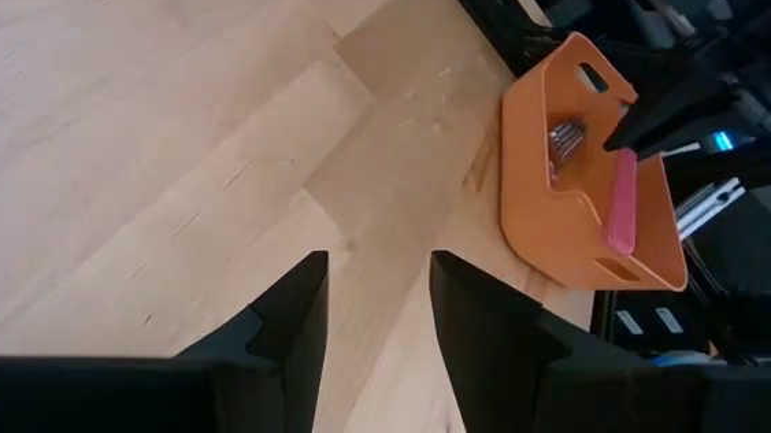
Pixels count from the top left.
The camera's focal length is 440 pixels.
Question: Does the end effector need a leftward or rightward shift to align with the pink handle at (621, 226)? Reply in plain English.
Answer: From the hand's current position, the pink handle at (621, 226) is to the right.

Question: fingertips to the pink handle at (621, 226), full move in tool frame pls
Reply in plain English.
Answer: The fingertips will meet the pink handle at (621, 226) after a gripper-frame move of 18.0 cm right, 6.8 cm down and 17.4 cm forward.

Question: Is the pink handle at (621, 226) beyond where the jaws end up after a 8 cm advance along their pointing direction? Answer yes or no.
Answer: yes

